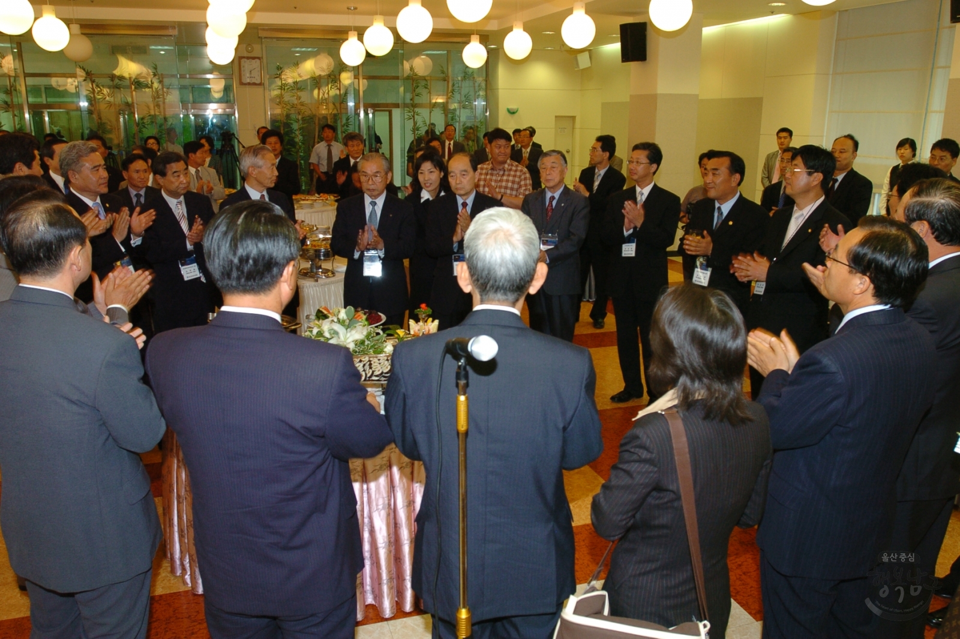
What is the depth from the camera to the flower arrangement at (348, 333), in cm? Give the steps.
Edge pixels: (304, 333), (392, 349)
True size across the line of sight ~ 36.5 cm
Size in pixels = sqrt((392 - 304)**2 + (349 - 333)**2) = 89 px
Focal length ~ 700 px
Depth = focal length * true size / size in pixels = 700 * 36.5 / 89 = 287.1 cm
